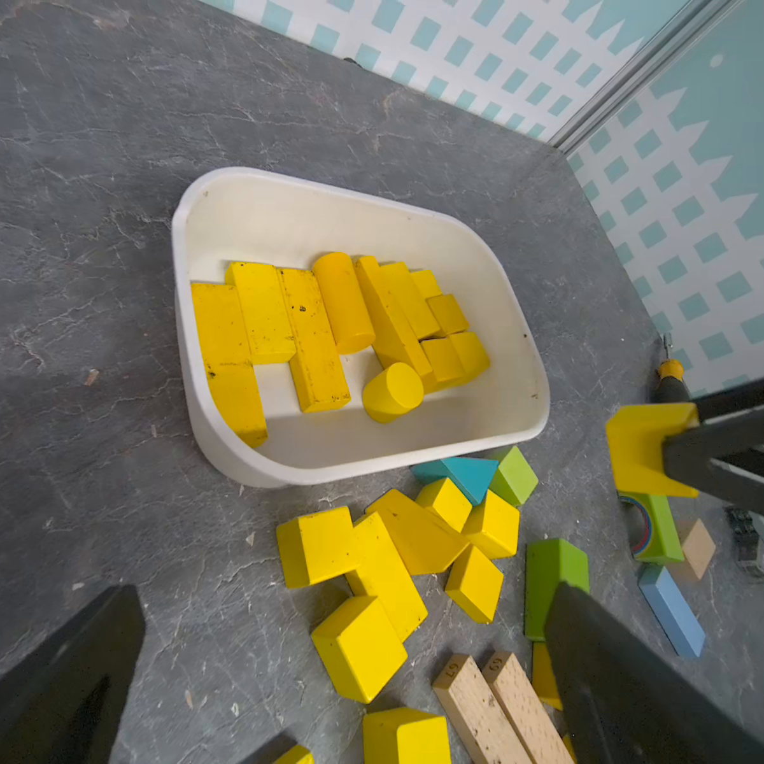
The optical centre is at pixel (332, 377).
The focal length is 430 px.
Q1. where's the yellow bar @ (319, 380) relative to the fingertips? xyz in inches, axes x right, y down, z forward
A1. (-0.5, -1.8, 6.5)

